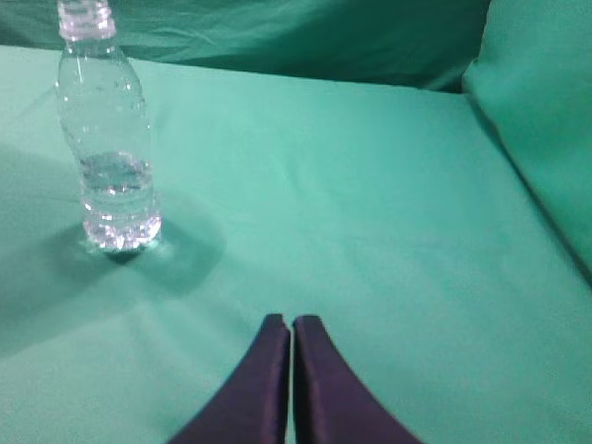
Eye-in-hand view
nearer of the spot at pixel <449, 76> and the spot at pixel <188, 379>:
the spot at pixel <188, 379>
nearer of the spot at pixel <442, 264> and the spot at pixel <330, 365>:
the spot at pixel <330, 365>
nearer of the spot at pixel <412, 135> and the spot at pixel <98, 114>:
the spot at pixel <98, 114>
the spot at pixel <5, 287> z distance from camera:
33.4 centimetres
